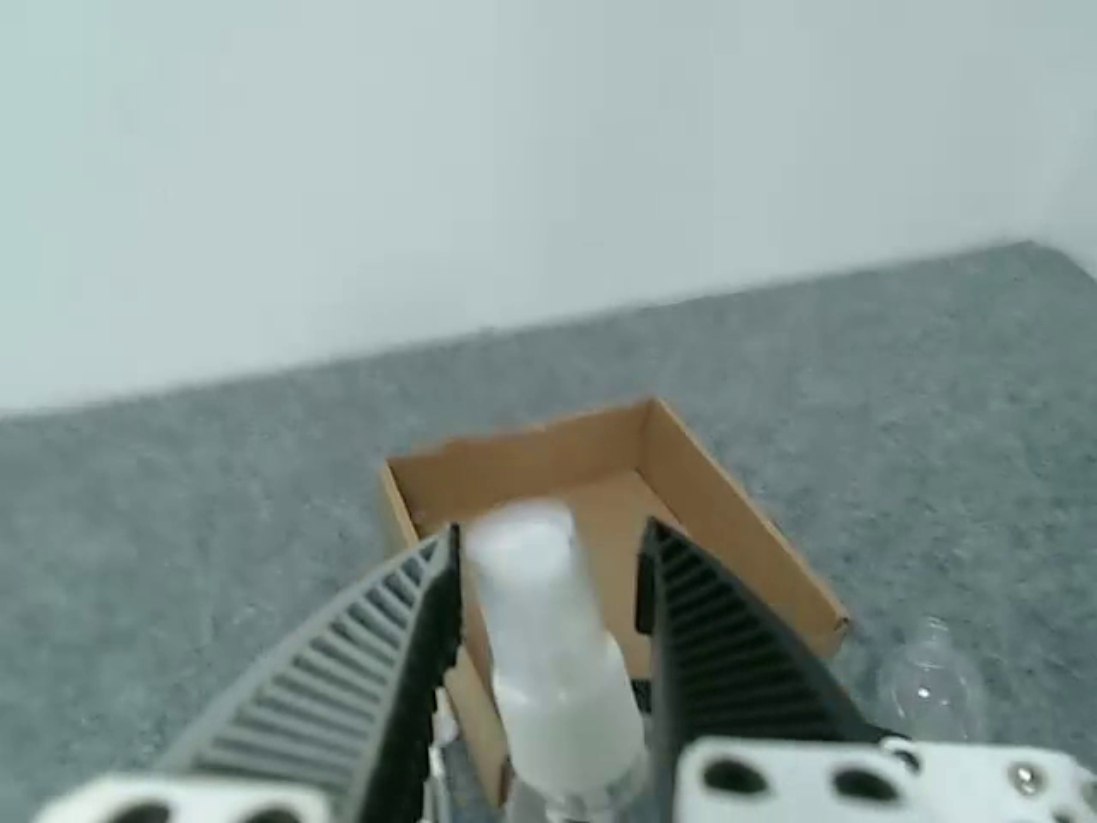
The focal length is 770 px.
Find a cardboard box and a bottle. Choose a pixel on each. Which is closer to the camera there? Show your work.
Cardboard box: at (623, 463), depth ~ 40.4 cm
Bottle: at (931, 690), depth ~ 31.1 cm
Depths: 31.1 < 40.4
Closer: bottle
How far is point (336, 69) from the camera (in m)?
0.402
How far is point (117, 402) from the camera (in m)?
0.437
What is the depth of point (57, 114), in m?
0.373
